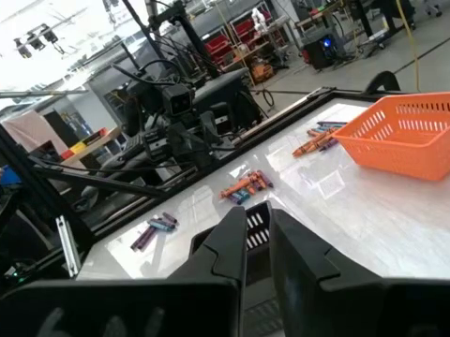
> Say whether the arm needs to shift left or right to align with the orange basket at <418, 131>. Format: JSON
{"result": "right"}
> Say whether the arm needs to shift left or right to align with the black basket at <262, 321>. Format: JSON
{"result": "right"}
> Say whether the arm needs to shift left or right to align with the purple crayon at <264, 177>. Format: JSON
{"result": "right"}
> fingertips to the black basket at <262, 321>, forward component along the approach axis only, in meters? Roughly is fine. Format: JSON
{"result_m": 0.12}
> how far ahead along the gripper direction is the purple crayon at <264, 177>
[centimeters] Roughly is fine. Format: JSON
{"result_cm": 40}
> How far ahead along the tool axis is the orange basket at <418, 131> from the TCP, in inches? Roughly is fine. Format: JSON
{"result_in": 12}
